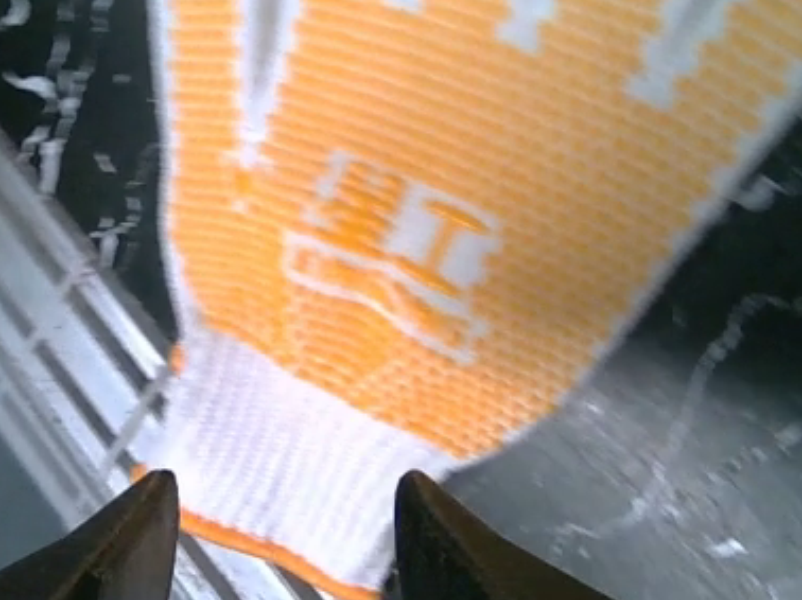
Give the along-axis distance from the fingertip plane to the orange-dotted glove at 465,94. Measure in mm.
Approximately 78 millimeters.

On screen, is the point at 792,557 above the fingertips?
No.

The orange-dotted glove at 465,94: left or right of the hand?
Easy: right.

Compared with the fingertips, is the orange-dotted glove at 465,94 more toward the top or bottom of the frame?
The orange-dotted glove at 465,94 is nearer the top of the frame than the fingertips.

